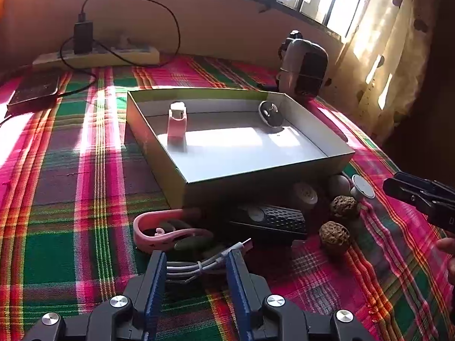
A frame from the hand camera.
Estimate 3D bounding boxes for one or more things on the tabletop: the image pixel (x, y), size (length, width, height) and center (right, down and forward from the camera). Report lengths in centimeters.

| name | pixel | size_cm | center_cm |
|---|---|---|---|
| pink strap | [165, 242] | [5.0, 2.3, 1.7] | [-3.5, 4.0, 14.1] |

